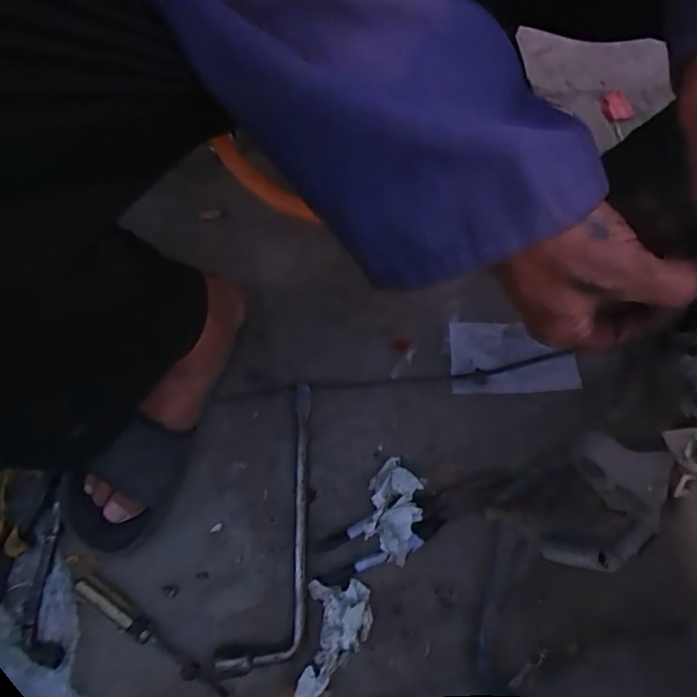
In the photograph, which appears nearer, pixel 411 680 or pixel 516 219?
pixel 516 219

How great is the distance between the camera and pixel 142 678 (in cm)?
46.2

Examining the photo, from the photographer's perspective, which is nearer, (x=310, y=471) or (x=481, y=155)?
(x=481, y=155)

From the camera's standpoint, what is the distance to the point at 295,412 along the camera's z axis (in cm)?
55.2

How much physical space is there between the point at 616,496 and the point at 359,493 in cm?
24.1

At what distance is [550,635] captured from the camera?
1.677 feet

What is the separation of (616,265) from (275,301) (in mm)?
406

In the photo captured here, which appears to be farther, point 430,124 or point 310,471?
point 310,471

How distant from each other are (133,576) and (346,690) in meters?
0.211

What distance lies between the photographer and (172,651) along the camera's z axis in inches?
18.67

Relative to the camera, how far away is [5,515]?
1.559 feet

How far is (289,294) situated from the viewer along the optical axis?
0.605m

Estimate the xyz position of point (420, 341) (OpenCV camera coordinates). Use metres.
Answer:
(0.077, -0.007, 0.587)

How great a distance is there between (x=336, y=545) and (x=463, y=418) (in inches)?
7.22

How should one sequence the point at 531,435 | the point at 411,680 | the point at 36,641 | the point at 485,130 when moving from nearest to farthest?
the point at 485,130
the point at 36,641
the point at 411,680
the point at 531,435

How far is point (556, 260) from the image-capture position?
0.814 ft

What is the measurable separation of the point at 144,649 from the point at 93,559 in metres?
0.088

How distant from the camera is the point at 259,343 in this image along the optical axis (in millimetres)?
579

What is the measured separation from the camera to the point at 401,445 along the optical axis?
55.8 centimetres

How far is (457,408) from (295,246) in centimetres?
25.2

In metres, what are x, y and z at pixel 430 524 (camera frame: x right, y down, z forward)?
(0.078, 0.167, 0.526)

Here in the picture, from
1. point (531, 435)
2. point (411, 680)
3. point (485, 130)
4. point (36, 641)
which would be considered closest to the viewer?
point (485, 130)

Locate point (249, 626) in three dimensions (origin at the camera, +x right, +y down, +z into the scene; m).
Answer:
(-0.088, 0.247, 0.493)
